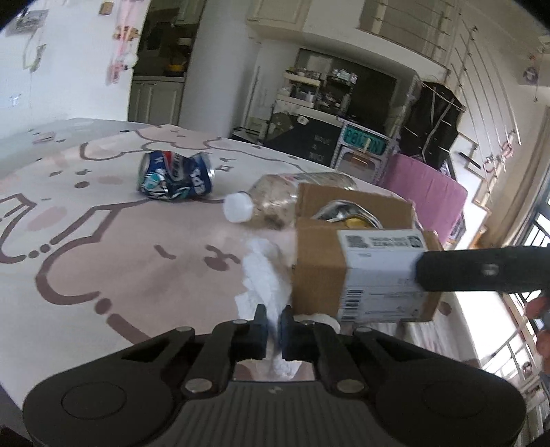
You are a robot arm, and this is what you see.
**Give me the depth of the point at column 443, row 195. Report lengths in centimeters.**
About 166 cm.

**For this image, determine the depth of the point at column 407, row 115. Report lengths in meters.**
About 1.56 m.

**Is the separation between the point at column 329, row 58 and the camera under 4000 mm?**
Yes.

